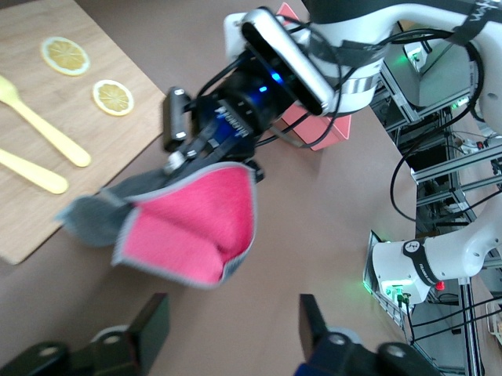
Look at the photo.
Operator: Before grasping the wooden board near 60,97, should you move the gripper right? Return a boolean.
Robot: False
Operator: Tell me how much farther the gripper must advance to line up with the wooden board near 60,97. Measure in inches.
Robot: About 10.2 in.
